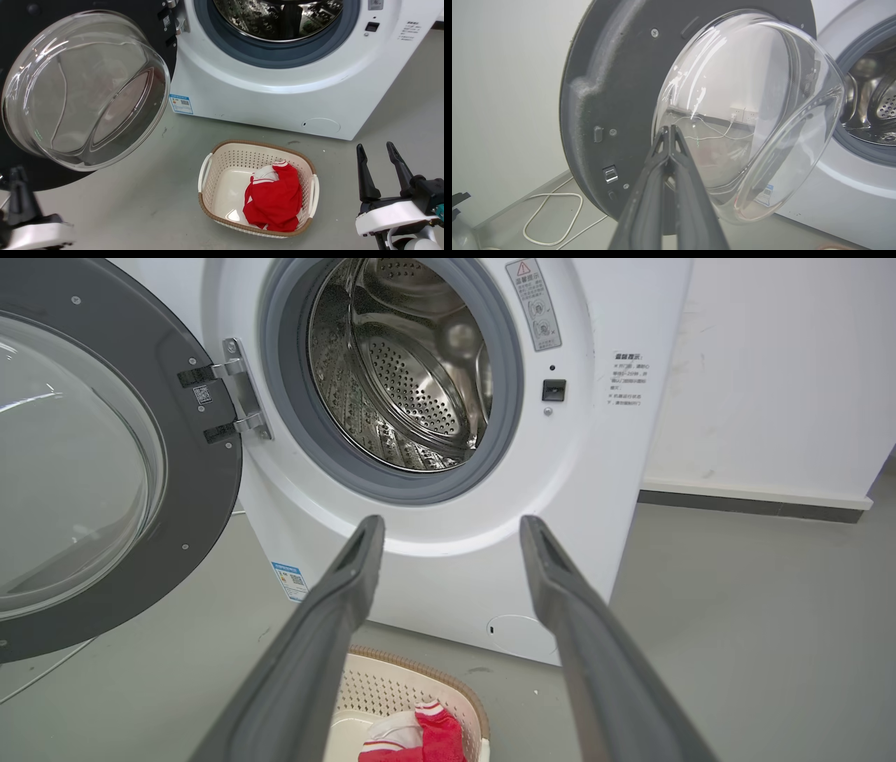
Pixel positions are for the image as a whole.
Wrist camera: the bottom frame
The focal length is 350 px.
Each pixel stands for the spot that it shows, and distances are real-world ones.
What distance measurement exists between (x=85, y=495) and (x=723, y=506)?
1282mm

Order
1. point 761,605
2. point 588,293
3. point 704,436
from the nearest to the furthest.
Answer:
point 588,293 → point 761,605 → point 704,436

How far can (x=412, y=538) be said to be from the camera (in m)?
0.539

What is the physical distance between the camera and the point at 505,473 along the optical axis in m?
0.428

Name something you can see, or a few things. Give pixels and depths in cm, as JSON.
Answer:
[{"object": "small white code sticker", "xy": [202, 395], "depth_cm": 43.4}, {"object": "pale sticker", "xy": [533, 304], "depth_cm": 31.9}, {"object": "washing machine door", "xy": [202, 489], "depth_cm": 46.6}]

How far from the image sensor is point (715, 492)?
893 millimetres

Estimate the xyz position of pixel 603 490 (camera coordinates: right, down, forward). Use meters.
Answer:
(0.176, -0.017, 0.378)

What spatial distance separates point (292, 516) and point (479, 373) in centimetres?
46.4

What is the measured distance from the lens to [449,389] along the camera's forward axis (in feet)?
2.558

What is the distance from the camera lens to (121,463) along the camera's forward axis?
387 mm

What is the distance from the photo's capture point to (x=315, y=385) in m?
0.527

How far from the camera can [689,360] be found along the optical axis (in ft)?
2.560

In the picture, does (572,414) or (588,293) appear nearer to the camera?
(588,293)

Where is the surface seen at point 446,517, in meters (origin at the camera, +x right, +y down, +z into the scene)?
(0.004, 0.015, 0.496)

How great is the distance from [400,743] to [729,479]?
99.1 centimetres

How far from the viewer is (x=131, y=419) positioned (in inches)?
15.13

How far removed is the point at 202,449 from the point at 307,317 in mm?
224

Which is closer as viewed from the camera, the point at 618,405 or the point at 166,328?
the point at 618,405
